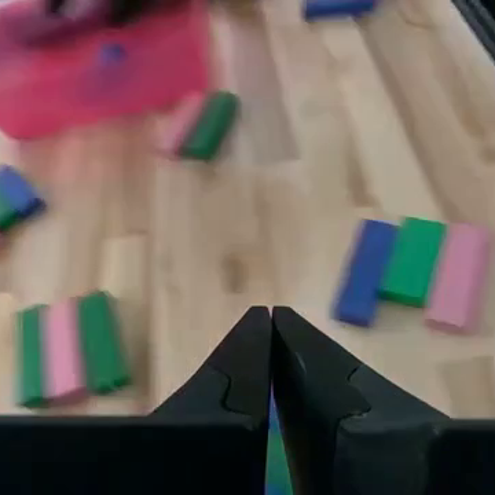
sideways move needed to align with the green block near (404,282)?
right: 4.0 in
Forward distance along the tool axis, fingertips to the pink block near (457,288)?
around 6.7 in
Lateral offset direction of the pink block near (457,288) relative to the TCP: left or right?
right
